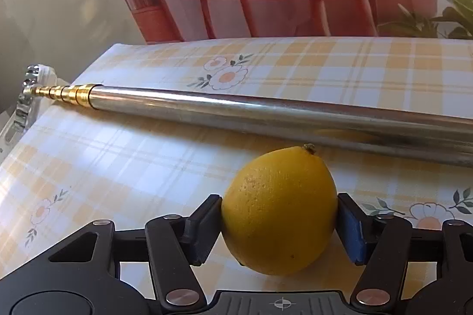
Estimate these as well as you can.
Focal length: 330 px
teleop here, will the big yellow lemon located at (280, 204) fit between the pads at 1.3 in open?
no
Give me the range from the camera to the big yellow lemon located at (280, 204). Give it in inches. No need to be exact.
5
